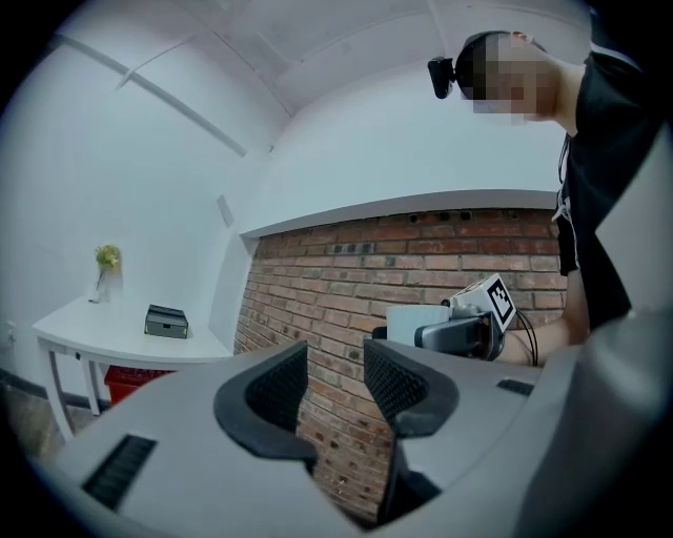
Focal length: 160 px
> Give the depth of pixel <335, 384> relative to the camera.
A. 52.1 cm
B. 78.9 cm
A.
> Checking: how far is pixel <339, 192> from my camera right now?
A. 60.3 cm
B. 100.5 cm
A.
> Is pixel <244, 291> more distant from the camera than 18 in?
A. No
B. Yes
B.
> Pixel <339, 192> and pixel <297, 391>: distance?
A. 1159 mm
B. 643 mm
B.
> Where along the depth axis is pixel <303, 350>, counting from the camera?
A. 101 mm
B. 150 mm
A.
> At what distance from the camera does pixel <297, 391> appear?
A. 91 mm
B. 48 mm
A.
